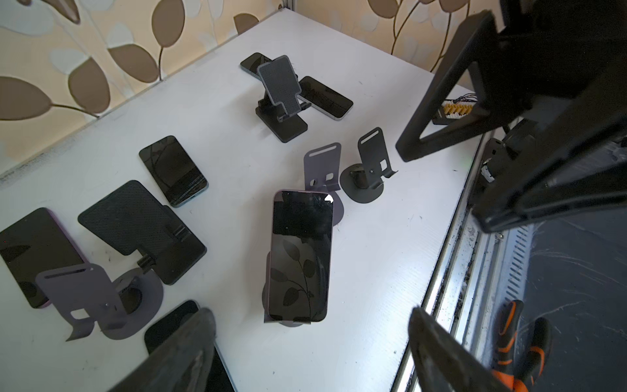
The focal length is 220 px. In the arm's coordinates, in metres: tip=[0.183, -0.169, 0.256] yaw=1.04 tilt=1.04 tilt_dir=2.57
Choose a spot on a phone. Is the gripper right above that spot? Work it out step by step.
Phone: pixel (181, 181)
Where the gripper would land: (303, 335)
Offset right in the image ≈ -0.226 m
Offset up in the image ≈ 0.225 m
Image right, in the arm's axes = (cos(yaw), sin(yaw)) = (cos(1.04), sin(1.04)) = (0.506, 0.862)
Image up, in the arm's axes = (-sin(yaw), cos(yaw)) = (-0.862, 0.506)
Move = offset right × image right + offset up × image up = -0.226 × (0.506, 0.862) + 0.225 × (-0.862, 0.506) = (-0.308, -0.081) m
New position = tip + move = (0.183, -0.169) + (-0.308, -0.081) = (-0.125, -0.250) m
Length of the move = √((-0.308)² + (-0.081)²) = 0.318 m
Lined up (within 0.02 m)? 0.318 ≥ 0.02, so no
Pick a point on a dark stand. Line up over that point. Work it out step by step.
Dark stand: pixel (373, 151)
Where the gripper would land: (303, 335)
Offset right in the image ≈ 0.109 m
Offset up in the image ≈ 0.238 m
Image right, in the arm's axes = (cos(yaw), sin(yaw)) = (cos(1.04), sin(1.04)) = (0.506, 0.862)
Image up, in the arm's axes = (-sin(yaw), cos(yaw)) = (-0.862, 0.506)
Move = offset right × image right + offset up × image up = 0.109 × (0.506, 0.862) + 0.238 × (-0.862, 0.506) = (-0.150, 0.214) m
New position = tip + move = (0.183, -0.169) + (-0.150, 0.214) = (0.033, 0.045) m
Length of the move = √((-0.150)² + 0.214²) = 0.261 m
Lined up before the move (within 0.02 m)? 0.261 ≥ 0.02, so no
